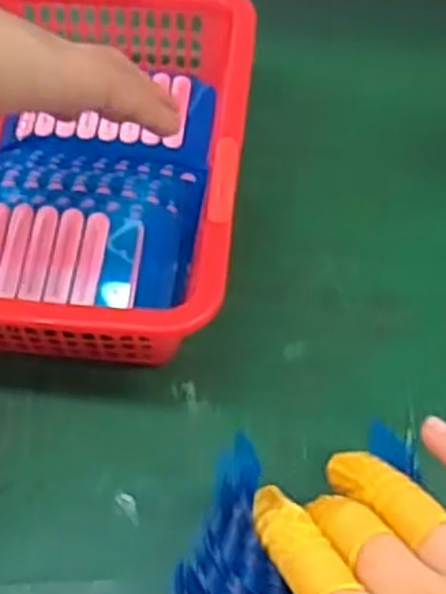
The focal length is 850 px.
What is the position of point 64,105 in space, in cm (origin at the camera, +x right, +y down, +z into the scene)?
(-5.7, -6.8, 30.6)

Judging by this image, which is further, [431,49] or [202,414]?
[431,49]

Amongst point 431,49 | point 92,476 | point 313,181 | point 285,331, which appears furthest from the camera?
point 431,49

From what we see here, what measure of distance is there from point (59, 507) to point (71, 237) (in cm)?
12.0

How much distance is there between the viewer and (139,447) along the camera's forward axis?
37.9 centimetres

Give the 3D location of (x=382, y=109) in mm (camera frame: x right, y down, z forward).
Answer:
(91, -107, 514)

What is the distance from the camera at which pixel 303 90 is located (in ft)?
1.70

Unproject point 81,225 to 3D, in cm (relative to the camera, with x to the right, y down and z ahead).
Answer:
(-6.5, -3.2, 38.6)

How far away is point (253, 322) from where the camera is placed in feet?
1.38

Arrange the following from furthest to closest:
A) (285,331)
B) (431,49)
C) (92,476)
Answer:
(431,49)
(285,331)
(92,476)

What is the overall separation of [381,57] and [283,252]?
0.17 metres

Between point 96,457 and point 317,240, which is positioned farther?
point 317,240

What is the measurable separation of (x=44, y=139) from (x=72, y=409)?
162 mm

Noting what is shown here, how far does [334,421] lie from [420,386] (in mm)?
46

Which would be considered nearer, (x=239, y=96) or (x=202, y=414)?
(x=202, y=414)

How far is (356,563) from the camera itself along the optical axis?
10.86 inches

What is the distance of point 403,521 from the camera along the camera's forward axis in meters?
0.28

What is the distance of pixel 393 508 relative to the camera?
0.29 metres

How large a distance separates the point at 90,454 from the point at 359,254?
17.6 centimetres

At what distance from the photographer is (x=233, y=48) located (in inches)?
17.62

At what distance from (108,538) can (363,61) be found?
0.34 m

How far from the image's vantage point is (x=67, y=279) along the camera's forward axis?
375mm

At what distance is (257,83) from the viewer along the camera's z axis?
516 millimetres
